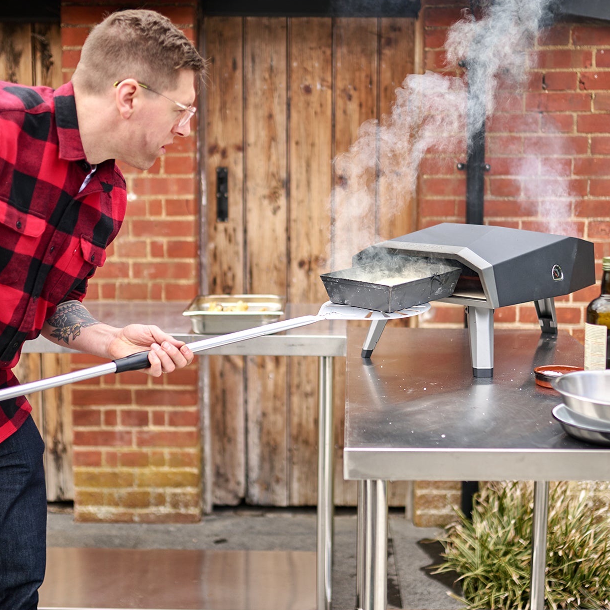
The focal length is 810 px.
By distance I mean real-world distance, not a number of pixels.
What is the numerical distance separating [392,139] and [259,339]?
159 cm

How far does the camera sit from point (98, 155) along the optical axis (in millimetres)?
2145

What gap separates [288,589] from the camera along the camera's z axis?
3.39m

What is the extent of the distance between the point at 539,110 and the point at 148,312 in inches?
85.2

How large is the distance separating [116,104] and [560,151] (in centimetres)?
264

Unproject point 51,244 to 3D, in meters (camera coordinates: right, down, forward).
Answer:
(-0.67, -0.16, 2.13)

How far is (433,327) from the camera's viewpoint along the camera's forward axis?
4.10 meters

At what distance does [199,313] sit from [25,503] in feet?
3.66

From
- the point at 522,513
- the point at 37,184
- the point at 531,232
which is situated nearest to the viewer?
the point at 37,184

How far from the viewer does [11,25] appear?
4288 millimetres

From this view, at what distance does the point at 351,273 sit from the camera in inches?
106

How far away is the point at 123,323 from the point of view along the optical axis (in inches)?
134

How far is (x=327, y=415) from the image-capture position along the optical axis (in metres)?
3.23

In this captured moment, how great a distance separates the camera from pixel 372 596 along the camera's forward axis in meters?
1.94

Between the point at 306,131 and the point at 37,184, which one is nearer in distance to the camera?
the point at 37,184

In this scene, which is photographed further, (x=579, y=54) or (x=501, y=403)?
(x=579, y=54)

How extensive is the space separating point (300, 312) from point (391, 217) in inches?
38.8

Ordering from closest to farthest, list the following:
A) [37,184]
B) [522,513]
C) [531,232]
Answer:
[37,184], [531,232], [522,513]

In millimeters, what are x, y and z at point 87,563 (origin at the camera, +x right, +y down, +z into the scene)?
(-976, 1157, 3630)

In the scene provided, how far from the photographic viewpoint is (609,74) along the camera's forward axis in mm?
3979

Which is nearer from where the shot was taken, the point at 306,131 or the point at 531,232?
the point at 531,232

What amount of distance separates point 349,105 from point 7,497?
110 inches

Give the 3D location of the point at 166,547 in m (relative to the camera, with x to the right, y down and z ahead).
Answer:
(-0.70, 1.22, 4.08)
